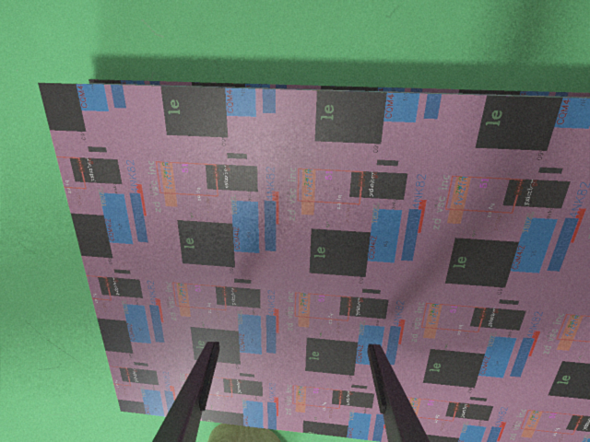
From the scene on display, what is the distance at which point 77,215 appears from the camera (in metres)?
0.146

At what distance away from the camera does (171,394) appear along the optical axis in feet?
0.597

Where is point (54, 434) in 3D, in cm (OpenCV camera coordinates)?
(-17.0, 15.1, 25.5)

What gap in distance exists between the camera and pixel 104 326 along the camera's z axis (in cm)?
16.8

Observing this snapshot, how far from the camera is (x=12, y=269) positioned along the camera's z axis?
0.651 ft

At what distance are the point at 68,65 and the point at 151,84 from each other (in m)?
0.036

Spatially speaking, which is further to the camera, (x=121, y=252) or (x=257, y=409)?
(x=257, y=409)

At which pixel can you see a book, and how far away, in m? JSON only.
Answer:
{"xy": [337, 250], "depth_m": 0.139}

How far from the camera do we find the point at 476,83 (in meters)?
0.137

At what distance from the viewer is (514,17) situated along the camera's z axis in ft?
0.417

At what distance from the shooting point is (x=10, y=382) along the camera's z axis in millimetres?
237

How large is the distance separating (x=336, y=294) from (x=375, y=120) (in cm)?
7.0

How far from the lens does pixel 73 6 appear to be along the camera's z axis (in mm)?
141

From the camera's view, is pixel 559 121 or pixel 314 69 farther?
pixel 314 69

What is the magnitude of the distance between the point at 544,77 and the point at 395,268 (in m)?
0.090

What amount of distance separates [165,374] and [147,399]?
0.074 feet

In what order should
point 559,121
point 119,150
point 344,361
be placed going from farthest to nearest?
point 344,361, point 119,150, point 559,121

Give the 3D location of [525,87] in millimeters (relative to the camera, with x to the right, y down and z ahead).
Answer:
(86, -50, 135)
